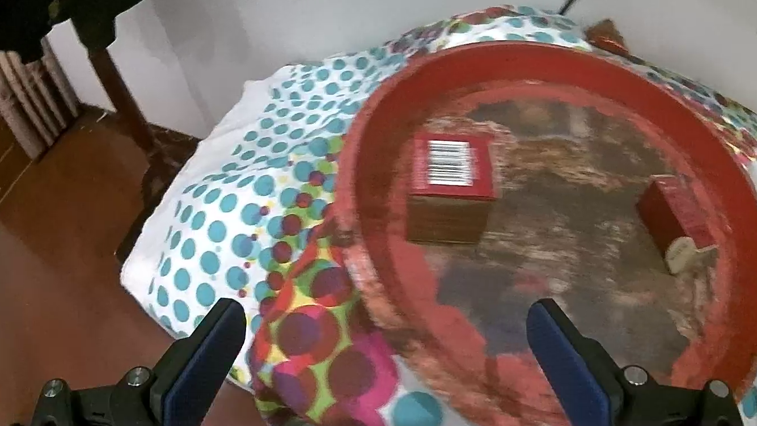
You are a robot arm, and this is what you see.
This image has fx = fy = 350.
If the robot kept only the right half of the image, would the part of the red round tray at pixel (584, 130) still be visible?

Yes

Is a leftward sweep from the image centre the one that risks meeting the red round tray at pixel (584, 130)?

No

